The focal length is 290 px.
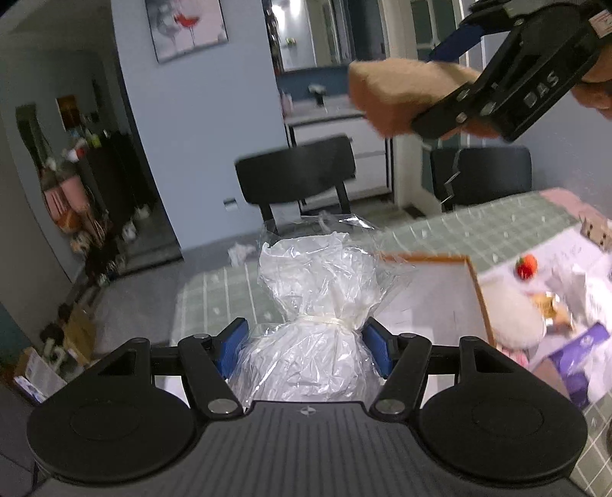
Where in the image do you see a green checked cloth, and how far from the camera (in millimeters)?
(478, 233), 569 millimeters

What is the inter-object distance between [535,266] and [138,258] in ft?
8.30

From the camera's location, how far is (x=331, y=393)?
10.7cm

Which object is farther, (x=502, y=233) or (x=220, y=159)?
(x=220, y=159)

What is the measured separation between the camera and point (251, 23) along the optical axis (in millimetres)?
1235

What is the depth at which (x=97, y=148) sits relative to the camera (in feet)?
6.93

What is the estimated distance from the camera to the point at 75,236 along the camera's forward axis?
185.6 centimetres

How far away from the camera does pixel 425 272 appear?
39.4 centimetres

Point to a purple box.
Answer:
(578, 356)

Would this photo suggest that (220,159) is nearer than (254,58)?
No

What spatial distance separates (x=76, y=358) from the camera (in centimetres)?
120.5

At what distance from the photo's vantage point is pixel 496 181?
0.71 metres

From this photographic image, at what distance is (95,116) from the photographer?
2424 mm

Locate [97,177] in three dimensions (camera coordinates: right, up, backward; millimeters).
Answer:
(-1953, 723, -2063)

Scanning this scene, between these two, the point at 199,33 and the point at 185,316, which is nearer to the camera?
the point at 185,316

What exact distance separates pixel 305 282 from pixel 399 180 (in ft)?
6.83

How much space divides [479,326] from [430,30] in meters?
1.71

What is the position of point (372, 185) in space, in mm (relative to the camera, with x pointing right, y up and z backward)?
(495, 537, -2124)
